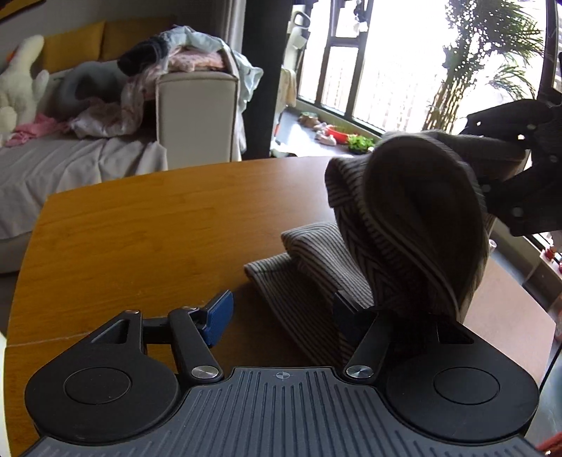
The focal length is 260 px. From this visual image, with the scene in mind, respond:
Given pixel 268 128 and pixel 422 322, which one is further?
pixel 268 128

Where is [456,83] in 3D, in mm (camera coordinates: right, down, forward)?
(1193, -1016, 1283)

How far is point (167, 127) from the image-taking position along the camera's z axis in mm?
647

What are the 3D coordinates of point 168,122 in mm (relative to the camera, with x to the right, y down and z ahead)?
(-314, -305, 641)

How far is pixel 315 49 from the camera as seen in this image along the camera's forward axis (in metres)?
3.036

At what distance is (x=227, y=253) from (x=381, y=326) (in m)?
0.183

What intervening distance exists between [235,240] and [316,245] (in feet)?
0.343

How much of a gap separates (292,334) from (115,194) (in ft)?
0.955

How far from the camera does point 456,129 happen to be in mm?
1529

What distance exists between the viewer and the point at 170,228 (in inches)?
10.42

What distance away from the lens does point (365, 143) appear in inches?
89.17

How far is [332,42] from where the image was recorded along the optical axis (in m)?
2.679

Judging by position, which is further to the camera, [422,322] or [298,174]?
[298,174]

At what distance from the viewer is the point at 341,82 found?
109.16 inches

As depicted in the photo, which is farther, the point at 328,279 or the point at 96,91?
the point at 96,91

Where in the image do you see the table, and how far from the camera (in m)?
[141, 229], 0.257 m

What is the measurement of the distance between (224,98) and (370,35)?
253.4cm

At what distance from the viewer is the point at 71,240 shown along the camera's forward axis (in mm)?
220
